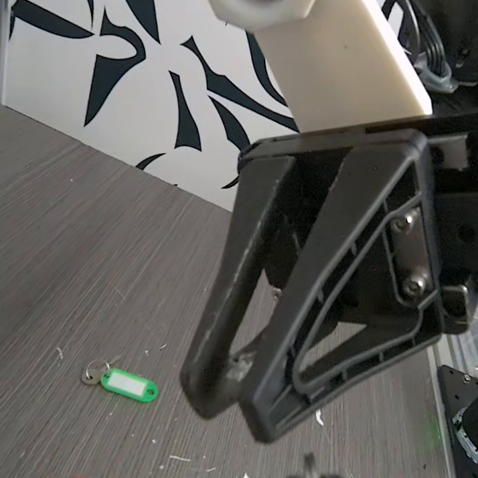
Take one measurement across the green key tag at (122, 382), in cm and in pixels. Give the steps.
Actual size ≈ 4.9 cm
Edge pixels: (102, 375), (156, 394)
Apparent size = √((156 - 102)² + (394 - 375)²) = 57 px
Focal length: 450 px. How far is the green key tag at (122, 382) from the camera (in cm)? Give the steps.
Distance from the camera = focal length × actual size / apparent size = 450 × 4.9 / 57 = 38.7 cm
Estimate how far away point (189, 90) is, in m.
0.667
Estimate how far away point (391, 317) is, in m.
0.146
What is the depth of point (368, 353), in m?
0.137
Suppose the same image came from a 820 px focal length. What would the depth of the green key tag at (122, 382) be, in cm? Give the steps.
Distance from the camera = focal length × actual size / apparent size = 820 × 4.9 / 57 = 70.5 cm
